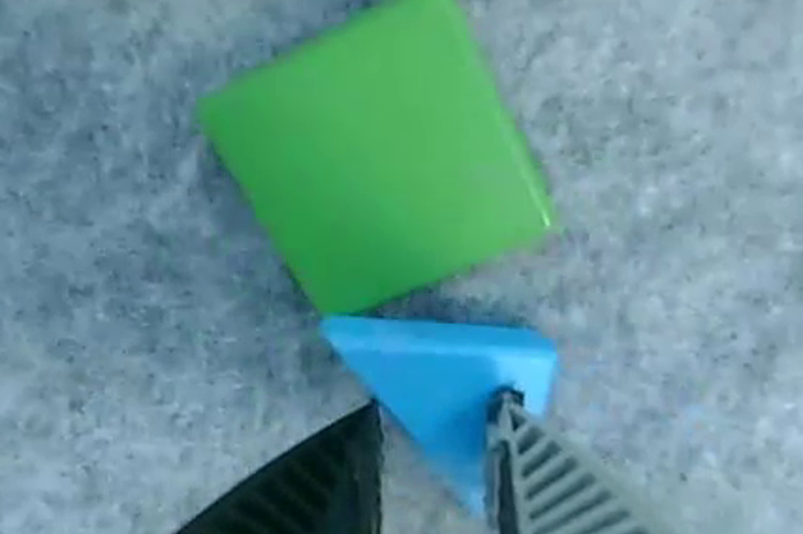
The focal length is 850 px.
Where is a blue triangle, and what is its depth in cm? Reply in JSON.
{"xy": [444, 375], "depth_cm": 12.0}
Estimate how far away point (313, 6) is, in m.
0.111
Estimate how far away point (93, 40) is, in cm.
11.5
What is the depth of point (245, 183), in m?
0.111
